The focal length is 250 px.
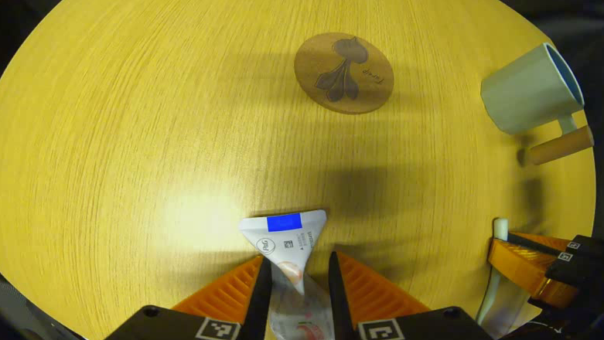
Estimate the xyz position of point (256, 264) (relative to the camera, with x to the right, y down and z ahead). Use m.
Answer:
(-0.025, 0.059, 0.125)

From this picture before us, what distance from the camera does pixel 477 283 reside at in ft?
0.55

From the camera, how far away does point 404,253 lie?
15.8cm

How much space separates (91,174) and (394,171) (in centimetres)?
21.7

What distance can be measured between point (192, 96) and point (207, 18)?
0.290ft

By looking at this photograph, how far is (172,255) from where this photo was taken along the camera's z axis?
0.13 m

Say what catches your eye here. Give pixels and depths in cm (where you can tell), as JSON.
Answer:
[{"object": "wooden desktop", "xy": [118, 107], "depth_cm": 13.8}, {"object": "white toothpaste tube", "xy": [284, 239], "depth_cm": 12.5}, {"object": "cup", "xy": [530, 86]}, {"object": "coaster", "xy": [342, 73], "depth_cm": 16.9}]

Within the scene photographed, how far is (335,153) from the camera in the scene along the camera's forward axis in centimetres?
16.1

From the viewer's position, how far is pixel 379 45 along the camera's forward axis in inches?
7.22

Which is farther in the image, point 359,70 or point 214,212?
point 359,70

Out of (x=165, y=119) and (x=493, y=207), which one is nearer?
(x=165, y=119)

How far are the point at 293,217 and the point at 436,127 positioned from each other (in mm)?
143

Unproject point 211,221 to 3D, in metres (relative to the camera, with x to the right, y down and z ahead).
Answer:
(-0.055, 0.036, 0.141)

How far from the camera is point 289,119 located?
0.521 feet

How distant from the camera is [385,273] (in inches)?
6.07

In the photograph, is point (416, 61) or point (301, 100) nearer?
point (301, 100)

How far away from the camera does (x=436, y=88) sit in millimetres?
187

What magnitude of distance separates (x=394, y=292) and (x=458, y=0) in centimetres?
43.6
